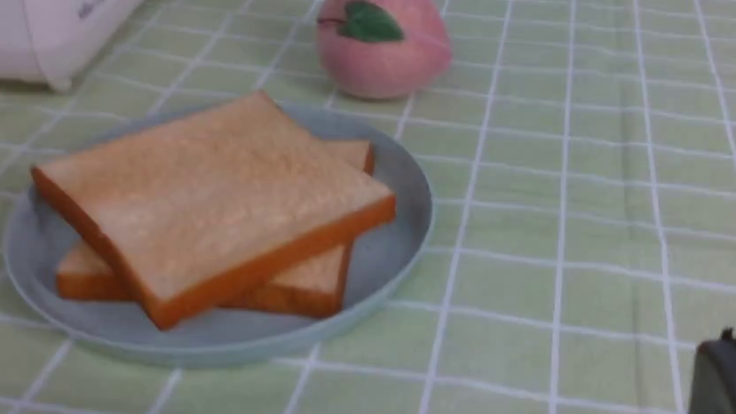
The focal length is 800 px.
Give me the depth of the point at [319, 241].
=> ~33.9 cm.
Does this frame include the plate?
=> Yes.
